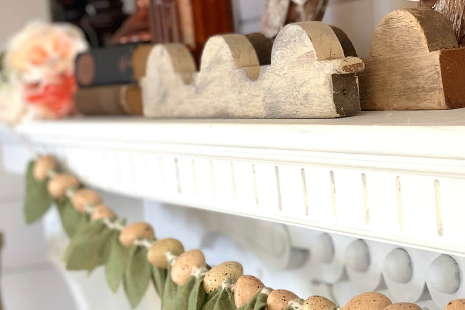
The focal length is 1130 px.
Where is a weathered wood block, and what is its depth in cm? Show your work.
Pixel: (254, 77)
Edge pixels: (141, 83), (362, 67)
Apparent size = √((362 - 141)² + (83 - 67)²) = 222 px
Real size ≈ 18.4 cm
Depth = focal length × real size / apparent size = 1130 × 18.4 / 222 = 93.7 cm
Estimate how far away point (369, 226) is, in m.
0.792
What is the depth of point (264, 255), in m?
1.225
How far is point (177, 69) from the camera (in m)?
1.052
